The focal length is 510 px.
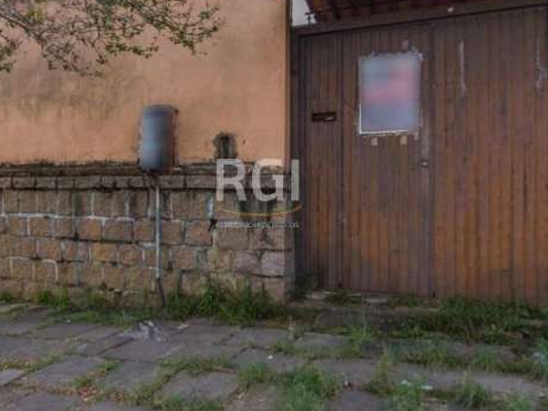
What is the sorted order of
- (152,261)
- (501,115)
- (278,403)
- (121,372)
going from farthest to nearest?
(152,261) > (501,115) > (121,372) > (278,403)

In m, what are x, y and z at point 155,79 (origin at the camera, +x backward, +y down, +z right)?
(-4.93, -1.23, -1.16)

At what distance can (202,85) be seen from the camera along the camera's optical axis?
4735 mm

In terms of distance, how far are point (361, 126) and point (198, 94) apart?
1547mm

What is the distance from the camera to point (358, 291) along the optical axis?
4528 mm

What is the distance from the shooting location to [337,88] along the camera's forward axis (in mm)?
4541

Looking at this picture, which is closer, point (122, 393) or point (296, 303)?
point (122, 393)

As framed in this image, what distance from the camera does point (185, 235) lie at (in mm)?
4775

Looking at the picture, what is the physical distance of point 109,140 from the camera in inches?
202

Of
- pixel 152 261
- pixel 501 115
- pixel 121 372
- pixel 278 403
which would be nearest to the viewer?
pixel 278 403

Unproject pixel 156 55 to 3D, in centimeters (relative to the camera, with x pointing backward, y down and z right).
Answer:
(-490, -147, -114)

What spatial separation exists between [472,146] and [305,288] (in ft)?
6.10

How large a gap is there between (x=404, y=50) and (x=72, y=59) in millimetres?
3250

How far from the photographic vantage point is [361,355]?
343cm

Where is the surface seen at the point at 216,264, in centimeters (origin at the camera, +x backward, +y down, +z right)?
(-468, 54, -54)

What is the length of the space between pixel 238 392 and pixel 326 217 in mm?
2026

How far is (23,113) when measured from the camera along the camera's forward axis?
5556mm

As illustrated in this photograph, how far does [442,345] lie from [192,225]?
2.39 metres

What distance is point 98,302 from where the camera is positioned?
5082mm

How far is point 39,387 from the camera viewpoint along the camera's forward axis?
3143 millimetres

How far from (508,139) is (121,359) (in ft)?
11.0

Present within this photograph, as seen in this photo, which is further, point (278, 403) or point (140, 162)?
point (140, 162)
